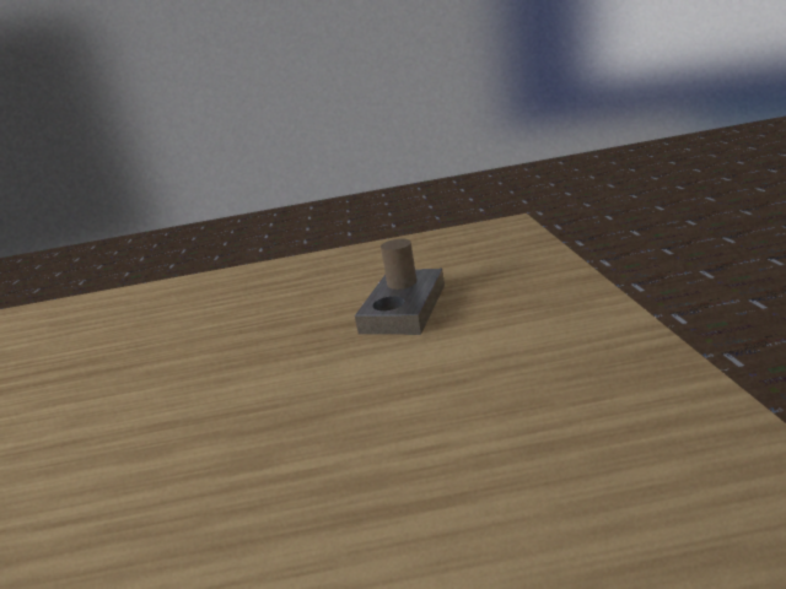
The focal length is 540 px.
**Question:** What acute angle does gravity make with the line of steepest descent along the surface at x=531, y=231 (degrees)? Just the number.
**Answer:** 90

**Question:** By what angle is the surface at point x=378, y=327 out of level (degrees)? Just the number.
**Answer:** 90

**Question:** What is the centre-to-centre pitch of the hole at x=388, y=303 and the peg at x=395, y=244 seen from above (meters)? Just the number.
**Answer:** 0.035

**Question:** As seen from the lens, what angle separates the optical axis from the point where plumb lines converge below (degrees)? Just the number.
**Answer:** 66

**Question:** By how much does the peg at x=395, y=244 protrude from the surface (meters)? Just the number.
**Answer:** 0.032

